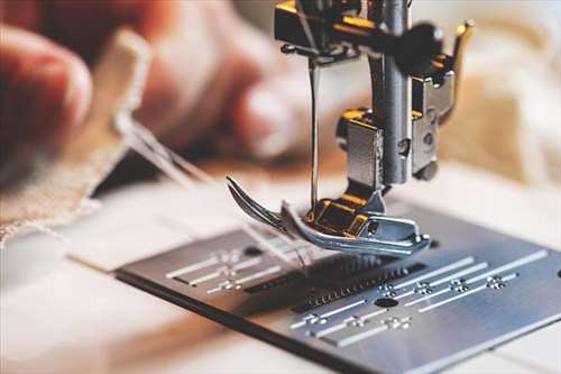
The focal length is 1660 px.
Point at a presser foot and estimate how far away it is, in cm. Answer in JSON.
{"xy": [339, 225], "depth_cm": 27.4}
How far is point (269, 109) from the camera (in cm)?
34.8
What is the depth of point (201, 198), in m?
0.331
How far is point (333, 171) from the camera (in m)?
0.348
